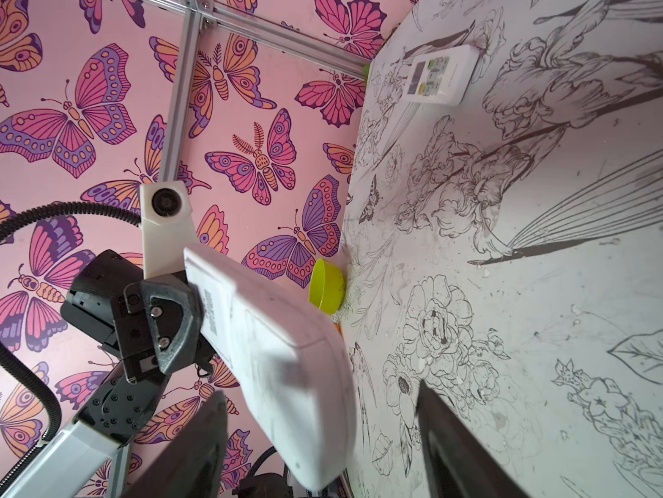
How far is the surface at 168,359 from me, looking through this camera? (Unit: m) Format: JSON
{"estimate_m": 0.194}

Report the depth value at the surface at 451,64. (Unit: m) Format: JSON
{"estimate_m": 0.314}

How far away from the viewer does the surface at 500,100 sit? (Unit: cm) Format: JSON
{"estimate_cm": 26.5}

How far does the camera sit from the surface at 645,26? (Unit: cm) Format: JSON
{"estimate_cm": 17.0}

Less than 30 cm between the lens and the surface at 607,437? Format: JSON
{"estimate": true}

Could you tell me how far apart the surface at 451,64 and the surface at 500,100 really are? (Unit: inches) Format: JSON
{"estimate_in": 3.3}

